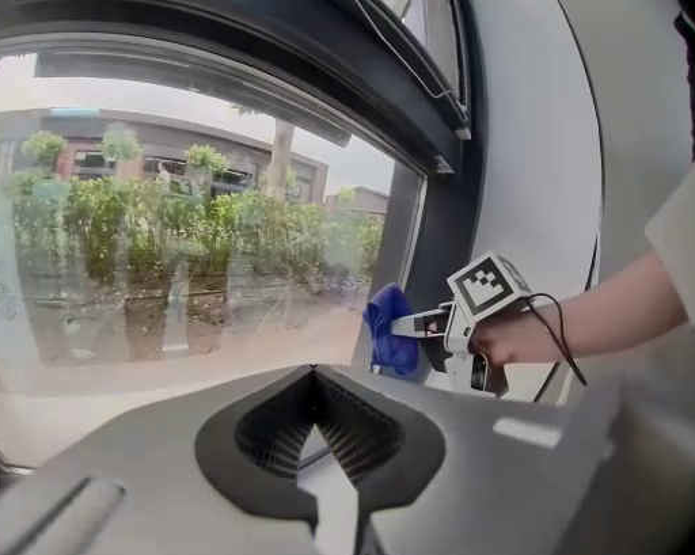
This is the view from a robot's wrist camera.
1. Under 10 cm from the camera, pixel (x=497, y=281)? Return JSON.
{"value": false}
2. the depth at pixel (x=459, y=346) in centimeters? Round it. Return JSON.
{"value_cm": 23}
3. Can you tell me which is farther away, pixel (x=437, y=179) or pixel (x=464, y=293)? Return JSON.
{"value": "pixel (x=437, y=179)"}
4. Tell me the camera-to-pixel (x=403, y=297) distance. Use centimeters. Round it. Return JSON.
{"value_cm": 34}
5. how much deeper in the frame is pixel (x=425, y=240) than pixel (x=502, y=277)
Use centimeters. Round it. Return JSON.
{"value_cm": 24}
